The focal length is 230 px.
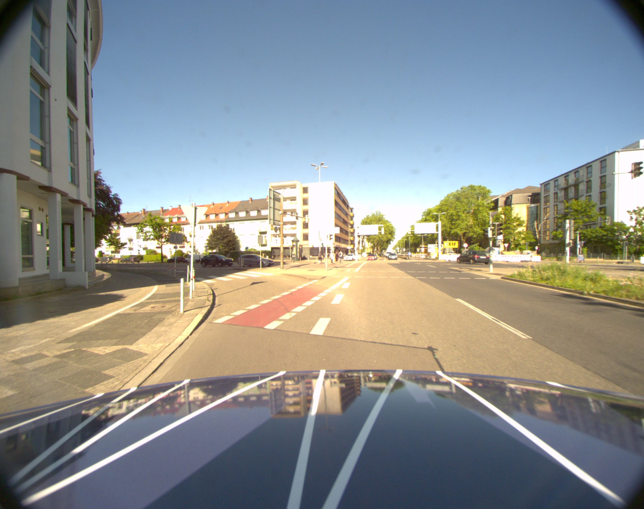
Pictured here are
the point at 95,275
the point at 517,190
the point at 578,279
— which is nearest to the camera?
the point at 578,279

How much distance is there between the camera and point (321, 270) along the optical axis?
2061 centimetres

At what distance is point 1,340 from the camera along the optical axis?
4269 millimetres

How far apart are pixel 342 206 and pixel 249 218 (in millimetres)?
24185

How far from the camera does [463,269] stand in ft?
64.9

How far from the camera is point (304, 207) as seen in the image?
5422 centimetres

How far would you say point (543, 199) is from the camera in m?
55.2

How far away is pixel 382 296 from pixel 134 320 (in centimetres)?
743

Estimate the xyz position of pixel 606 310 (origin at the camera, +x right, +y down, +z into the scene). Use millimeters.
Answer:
(7370, 1387, 5886)

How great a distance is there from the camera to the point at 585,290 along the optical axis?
286 inches

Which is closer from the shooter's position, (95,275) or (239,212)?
(95,275)

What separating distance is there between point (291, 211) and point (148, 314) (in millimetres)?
48685

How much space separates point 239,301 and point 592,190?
6462cm

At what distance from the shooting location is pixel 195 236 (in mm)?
61847

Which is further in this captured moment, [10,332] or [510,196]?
[510,196]

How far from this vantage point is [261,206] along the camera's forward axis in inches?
2297

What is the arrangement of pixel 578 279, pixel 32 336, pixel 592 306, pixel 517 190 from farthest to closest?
pixel 517 190 > pixel 578 279 > pixel 592 306 > pixel 32 336

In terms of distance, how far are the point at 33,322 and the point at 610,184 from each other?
66.9 m

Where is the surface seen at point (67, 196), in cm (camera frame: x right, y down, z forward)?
(-1097, -259, 968)

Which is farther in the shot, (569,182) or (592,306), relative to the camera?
(569,182)

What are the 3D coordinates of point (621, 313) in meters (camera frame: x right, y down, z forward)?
(7.35, 1.38, 5.57)

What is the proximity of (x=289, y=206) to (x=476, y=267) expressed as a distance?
3919 cm

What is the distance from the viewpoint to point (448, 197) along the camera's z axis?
225 ft
